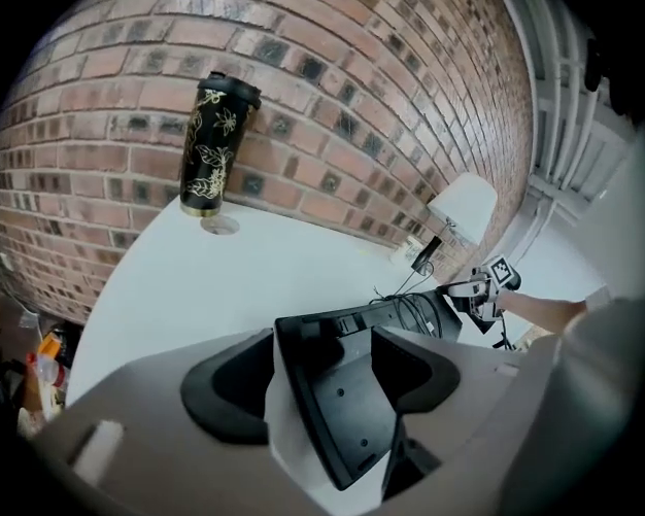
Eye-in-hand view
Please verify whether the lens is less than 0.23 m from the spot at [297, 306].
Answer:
Yes
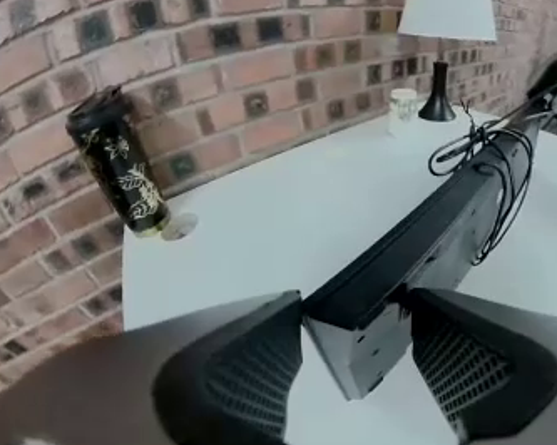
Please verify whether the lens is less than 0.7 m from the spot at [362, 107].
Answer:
Yes
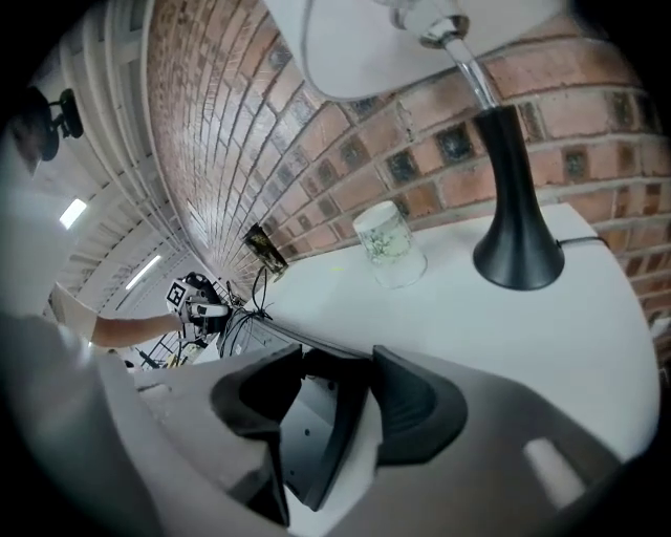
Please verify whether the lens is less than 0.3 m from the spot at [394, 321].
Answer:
Yes
